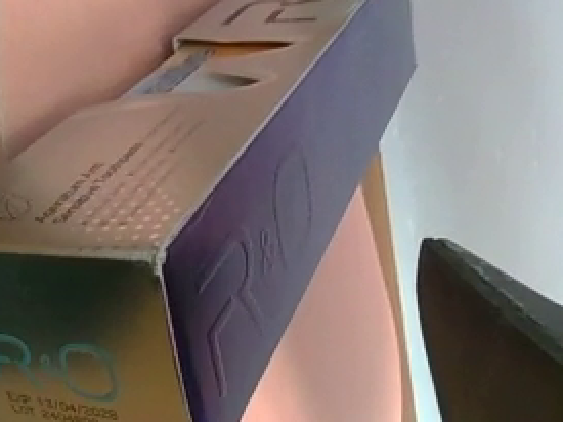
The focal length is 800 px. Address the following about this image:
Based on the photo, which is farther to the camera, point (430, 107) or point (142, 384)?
point (430, 107)

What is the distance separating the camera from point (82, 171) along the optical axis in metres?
0.143

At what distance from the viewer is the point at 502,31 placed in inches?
19.23

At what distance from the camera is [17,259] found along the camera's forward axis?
117 millimetres

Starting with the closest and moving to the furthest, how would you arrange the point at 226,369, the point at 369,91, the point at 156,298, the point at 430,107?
the point at 156,298 → the point at 226,369 → the point at 369,91 → the point at 430,107

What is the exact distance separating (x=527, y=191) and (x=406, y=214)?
0.276 ft

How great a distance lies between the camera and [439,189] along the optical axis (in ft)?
1.828

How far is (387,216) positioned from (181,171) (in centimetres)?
42.6

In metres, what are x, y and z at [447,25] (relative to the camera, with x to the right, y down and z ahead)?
(0.103, -0.116, 0.498)

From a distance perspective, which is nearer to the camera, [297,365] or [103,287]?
[103,287]

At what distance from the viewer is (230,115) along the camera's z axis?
6.09 inches

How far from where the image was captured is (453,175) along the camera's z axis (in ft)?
1.798

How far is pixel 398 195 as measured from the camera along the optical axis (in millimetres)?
570

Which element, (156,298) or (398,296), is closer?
(156,298)

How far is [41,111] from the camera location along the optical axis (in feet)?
0.572

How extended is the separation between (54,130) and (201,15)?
8.8cm

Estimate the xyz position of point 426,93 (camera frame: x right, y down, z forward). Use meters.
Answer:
(0.094, -0.077, 0.524)

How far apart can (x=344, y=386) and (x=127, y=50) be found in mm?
207

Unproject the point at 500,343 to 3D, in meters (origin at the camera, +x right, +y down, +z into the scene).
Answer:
(0.029, 0.017, 0.111)

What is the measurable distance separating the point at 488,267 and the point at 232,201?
42 mm

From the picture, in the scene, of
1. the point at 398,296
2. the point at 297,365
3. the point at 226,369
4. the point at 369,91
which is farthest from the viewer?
the point at 398,296

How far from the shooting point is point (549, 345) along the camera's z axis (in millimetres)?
98

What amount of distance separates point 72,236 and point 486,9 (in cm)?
41.6
